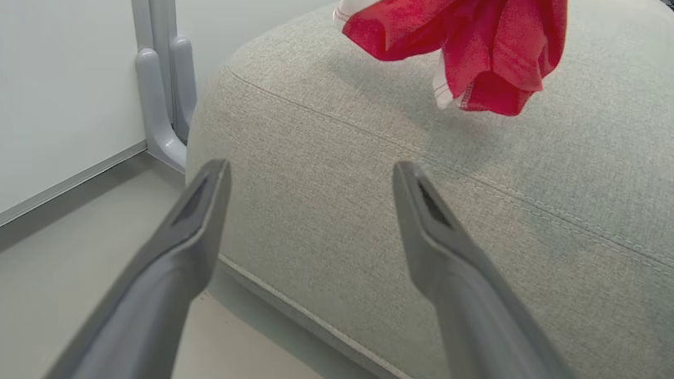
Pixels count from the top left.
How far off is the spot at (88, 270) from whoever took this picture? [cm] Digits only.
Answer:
55.5
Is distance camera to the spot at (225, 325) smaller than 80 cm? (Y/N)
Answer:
Y
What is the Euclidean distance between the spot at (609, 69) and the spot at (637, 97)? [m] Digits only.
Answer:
0.054
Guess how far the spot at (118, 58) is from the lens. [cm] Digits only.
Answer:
56.8
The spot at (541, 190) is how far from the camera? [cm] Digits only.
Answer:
30.7
